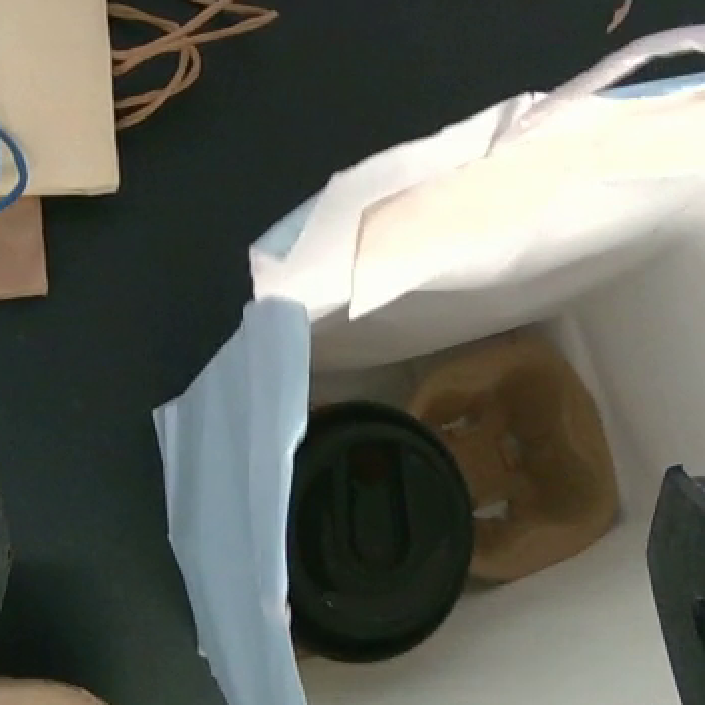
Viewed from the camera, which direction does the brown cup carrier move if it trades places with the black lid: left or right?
Left.

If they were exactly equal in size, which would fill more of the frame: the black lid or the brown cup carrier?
The black lid.

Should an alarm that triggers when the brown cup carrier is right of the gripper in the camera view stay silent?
No.

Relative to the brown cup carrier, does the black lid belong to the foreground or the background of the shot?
The foreground.

